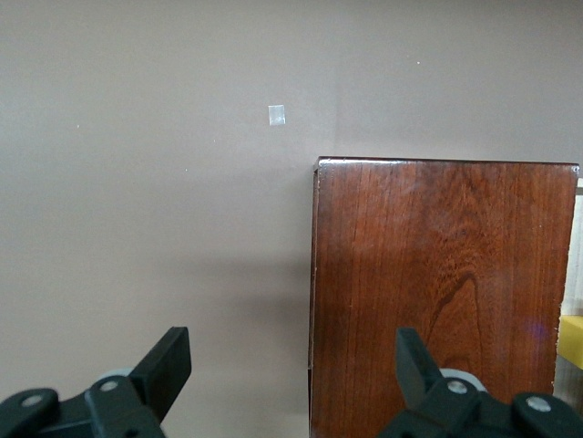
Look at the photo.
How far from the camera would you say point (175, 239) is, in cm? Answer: ~57.1 cm.
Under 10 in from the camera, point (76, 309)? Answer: No.
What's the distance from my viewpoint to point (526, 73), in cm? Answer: ~53.2 cm.
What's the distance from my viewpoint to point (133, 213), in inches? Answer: ~22.3 in.
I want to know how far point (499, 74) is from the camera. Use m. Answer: ~0.533 m.
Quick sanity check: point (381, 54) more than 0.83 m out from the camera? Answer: No.
